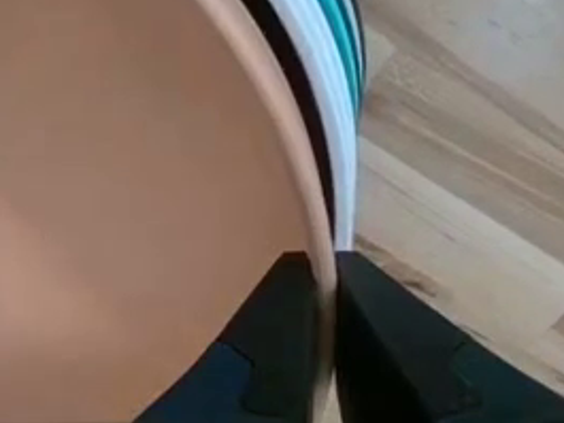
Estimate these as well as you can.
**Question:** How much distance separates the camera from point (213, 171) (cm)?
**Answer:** Roughly 12.3 cm from the viewpoint.

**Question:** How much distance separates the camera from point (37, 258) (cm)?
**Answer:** Roughly 14.8 cm from the viewpoint.

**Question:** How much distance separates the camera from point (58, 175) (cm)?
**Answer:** Roughly 13.9 cm from the viewpoint.

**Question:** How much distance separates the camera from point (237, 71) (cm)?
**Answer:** Roughly 8.9 cm from the viewpoint.

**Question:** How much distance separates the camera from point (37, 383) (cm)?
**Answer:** Roughly 14.9 cm from the viewpoint.

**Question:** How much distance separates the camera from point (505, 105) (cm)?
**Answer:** Roughly 30.4 cm from the viewpoint.

